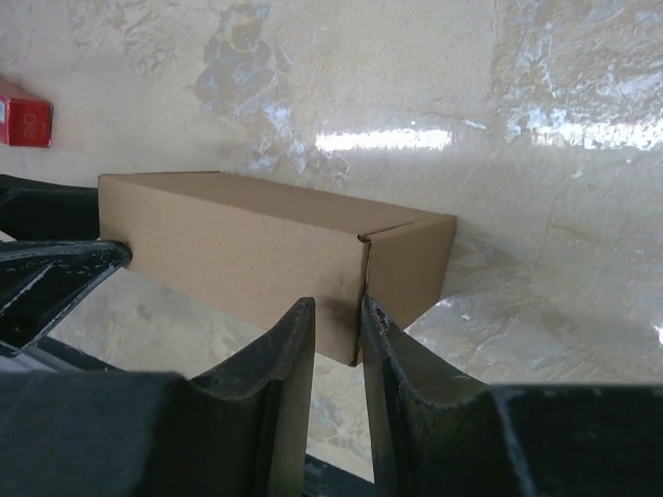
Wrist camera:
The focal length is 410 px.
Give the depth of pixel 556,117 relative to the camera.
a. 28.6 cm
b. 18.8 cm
b
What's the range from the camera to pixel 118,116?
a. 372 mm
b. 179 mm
a
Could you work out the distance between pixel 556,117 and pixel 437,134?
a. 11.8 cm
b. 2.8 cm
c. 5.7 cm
c
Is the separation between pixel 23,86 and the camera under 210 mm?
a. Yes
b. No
b
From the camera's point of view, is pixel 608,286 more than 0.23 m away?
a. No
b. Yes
a
